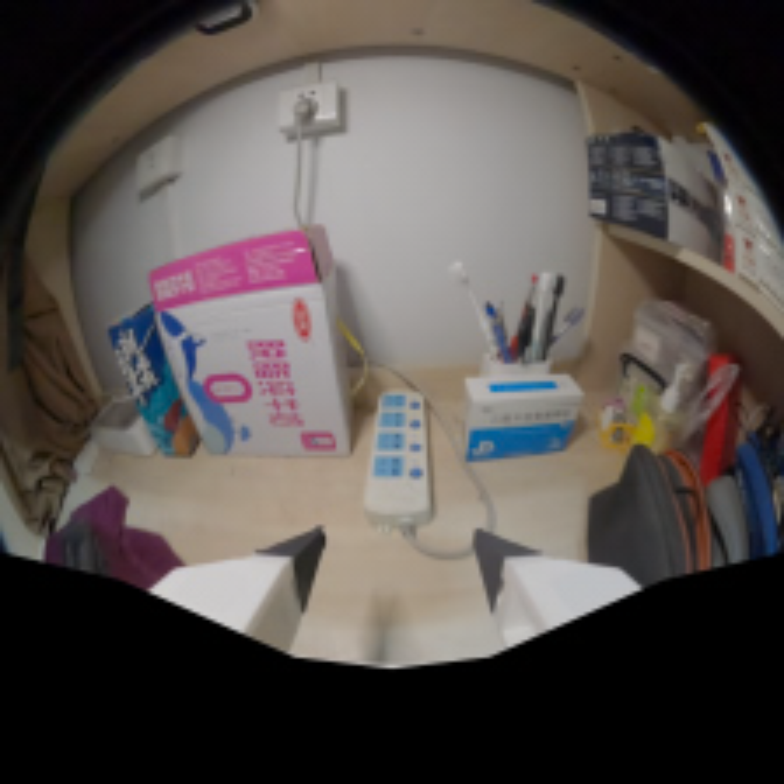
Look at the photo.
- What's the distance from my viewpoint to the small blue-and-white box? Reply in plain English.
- I'd estimate 33.4 centimeters.
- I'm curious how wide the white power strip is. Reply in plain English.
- 6.3 centimeters wide.
